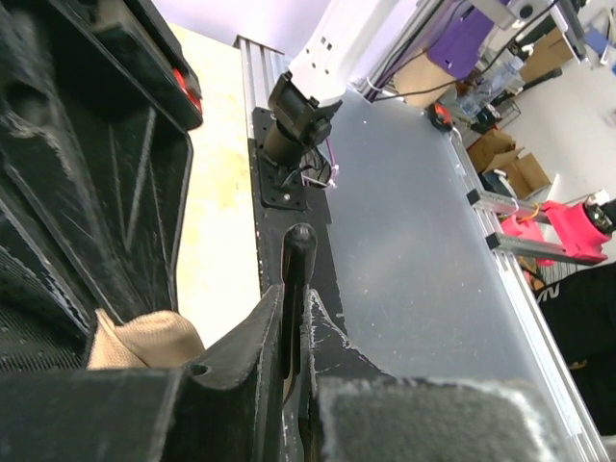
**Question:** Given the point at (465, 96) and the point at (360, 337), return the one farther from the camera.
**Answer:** The point at (465, 96)

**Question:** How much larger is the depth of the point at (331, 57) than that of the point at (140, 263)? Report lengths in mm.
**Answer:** ~310 mm

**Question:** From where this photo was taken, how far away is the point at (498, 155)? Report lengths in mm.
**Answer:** ~2197 mm

